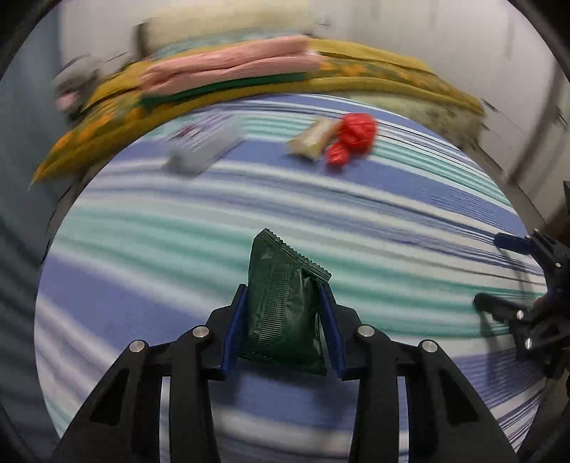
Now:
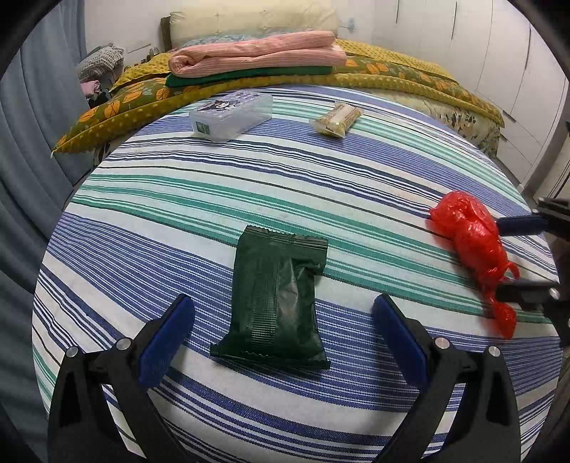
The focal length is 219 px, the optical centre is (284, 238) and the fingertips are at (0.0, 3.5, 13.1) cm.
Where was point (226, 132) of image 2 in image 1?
[200, 161]
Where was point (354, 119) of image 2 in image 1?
[330, 135]
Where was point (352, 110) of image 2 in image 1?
[327, 126]
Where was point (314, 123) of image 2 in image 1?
[289, 143]
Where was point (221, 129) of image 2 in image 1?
[195, 157]
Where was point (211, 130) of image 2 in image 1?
[185, 159]
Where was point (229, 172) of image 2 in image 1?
[207, 206]
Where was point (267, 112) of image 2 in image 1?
[241, 133]
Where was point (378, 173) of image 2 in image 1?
[357, 196]
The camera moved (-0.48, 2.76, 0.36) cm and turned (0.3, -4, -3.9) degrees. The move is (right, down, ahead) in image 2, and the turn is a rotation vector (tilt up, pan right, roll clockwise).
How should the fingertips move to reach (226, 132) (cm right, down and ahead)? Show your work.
In image 1: (200, 161)
Lens distortion: too large to triangulate
Depth by eye ≈ 20.6 cm
Right of the camera ≈ -6.1 cm
Down from the camera ≈ -11.2 cm
Offset = (right, down, depth) − fingertips = (-6.1, -11.2, 20.6) − (0.0, 3.5, 13.1) = (-6.1, -14.7, 7.5) cm
Would closing now pinch that exact spot? no
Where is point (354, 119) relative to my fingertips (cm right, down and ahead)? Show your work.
In image 1: (330, 135)
Lens distortion: too large to triangulate
Depth by eye ≈ 23.6 cm
Right of the camera ≈ 8.9 cm
Down from the camera ≈ -14.9 cm
Offset = (right, down, depth) − fingertips = (8.9, -14.9, 23.6) − (0.0, 3.5, 13.1) = (8.9, -18.4, 10.5) cm
Would closing now pinch that exact spot? no
